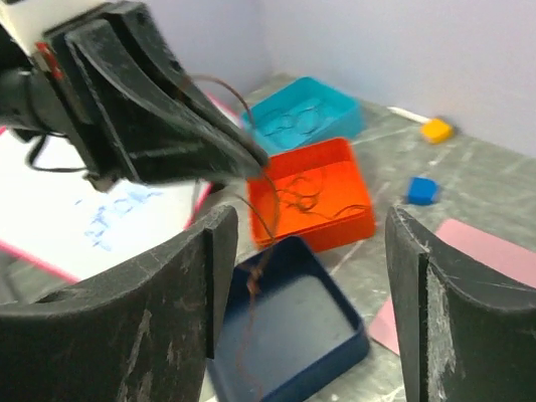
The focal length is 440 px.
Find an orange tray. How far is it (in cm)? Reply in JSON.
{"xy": [330, 170], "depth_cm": 78.9}
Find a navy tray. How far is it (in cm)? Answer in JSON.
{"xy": [306, 343], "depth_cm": 56.0}
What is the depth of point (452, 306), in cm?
7.1
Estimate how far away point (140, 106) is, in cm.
24.5
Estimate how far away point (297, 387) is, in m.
0.48
